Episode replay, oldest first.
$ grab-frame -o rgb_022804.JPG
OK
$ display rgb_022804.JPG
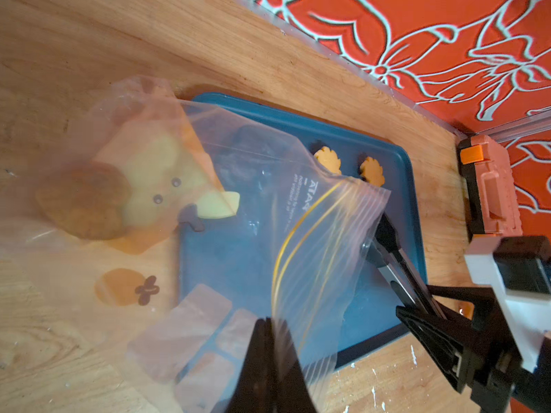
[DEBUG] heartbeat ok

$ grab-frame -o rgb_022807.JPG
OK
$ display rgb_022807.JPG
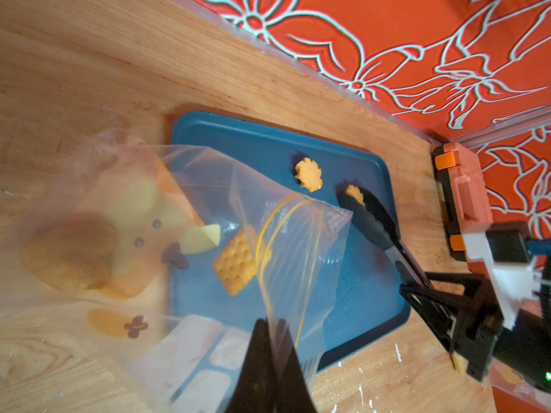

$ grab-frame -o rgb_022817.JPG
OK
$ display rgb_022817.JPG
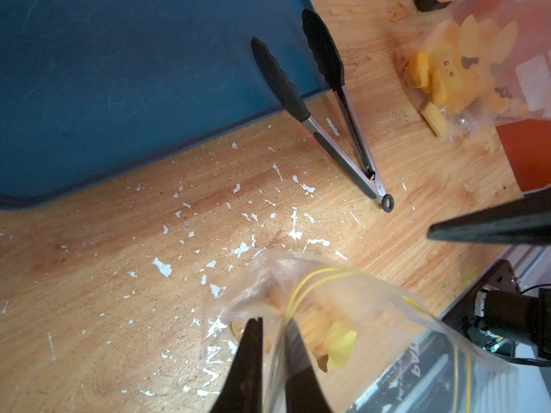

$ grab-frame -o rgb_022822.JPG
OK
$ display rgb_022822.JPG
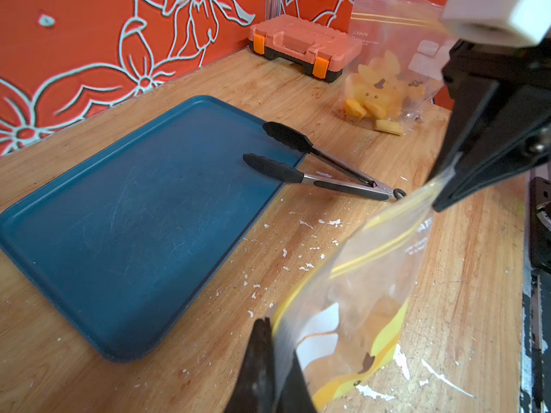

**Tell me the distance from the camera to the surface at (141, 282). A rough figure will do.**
264 millimetres

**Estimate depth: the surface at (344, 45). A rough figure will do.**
585 millimetres

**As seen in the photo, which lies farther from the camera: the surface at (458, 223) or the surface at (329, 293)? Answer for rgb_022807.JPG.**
The surface at (458, 223)

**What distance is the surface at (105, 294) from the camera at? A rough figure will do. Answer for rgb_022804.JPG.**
167 millimetres

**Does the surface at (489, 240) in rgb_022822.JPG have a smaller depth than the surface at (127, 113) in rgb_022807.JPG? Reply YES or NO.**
NO

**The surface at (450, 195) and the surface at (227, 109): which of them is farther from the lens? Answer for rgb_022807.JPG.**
The surface at (450, 195)

